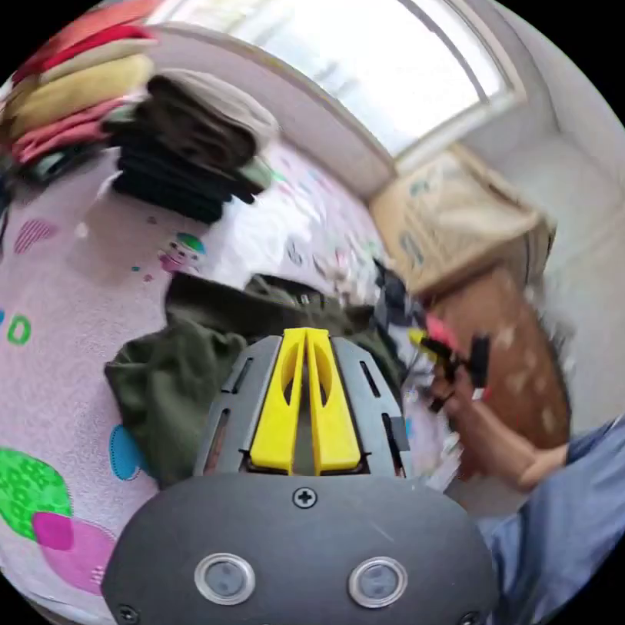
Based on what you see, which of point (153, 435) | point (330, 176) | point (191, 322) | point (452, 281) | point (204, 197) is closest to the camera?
point (153, 435)

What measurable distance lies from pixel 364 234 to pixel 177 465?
1.54 metres

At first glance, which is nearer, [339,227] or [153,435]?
[153,435]

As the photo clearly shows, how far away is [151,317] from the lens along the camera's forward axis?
292 mm

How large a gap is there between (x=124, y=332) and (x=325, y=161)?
2115mm

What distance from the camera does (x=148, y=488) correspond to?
168 mm

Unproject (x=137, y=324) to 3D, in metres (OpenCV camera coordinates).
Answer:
(-0.274, 0.012, 0.270)

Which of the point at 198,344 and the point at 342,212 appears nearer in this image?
the point at 198,344

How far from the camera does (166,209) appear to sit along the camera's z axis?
1.346ft

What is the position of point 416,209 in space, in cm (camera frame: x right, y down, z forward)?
(80.3, -80.5, 147.7)

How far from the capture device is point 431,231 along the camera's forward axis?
4.287 ft

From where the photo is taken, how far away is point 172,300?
24.8 cm

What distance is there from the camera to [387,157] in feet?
5.91

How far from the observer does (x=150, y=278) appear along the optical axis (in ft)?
1.04

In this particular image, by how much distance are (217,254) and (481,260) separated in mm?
1351

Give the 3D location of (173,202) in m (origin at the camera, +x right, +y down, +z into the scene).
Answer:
(-0.317, -0.265, 0.407)

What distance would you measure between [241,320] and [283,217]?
584 millimetres

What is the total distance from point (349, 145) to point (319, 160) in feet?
1.02

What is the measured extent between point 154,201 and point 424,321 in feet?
3.63

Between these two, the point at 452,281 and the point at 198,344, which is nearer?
the point at 198,344

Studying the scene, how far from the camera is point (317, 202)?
3.681ft

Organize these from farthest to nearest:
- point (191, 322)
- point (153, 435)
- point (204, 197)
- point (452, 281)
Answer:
point (452, 281) > point (204, 197) > point (191, 322) > point (153, 435)

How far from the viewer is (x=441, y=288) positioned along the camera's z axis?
122.1cm
